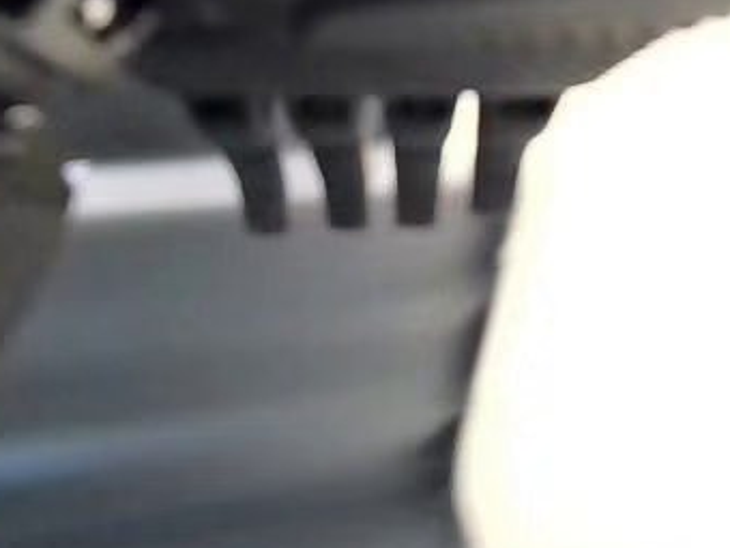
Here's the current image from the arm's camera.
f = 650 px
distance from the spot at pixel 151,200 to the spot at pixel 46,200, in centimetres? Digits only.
5.1
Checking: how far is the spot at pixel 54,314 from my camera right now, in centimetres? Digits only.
18.8
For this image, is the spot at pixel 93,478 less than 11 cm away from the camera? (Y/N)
N
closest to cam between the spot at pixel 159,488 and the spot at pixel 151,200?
spot at pixel 151,200
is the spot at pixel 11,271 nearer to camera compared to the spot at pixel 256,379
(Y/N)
Y
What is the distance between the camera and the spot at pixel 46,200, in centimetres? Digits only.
9.7
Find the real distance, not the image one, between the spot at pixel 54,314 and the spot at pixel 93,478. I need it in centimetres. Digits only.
7.3
